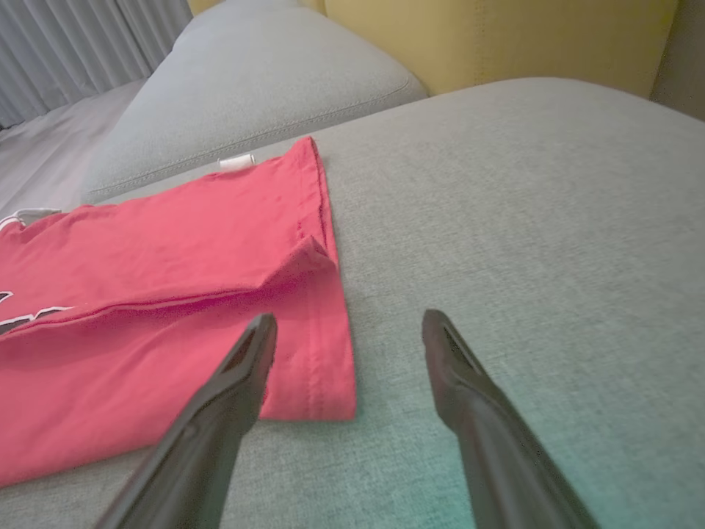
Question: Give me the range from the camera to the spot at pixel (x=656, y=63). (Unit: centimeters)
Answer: Its depth is about 51.6 cm.

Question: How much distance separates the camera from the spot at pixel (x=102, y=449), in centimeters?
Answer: About 13.3 cm.

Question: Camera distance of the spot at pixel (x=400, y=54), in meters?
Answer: Approximately 0.653 m.

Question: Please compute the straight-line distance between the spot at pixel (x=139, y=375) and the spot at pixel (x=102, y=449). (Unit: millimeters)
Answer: Estimated: 31 mm.

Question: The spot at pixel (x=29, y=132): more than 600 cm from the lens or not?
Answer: nope

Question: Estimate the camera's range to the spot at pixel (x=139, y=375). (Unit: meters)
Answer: Its depth is about 0.151 m.

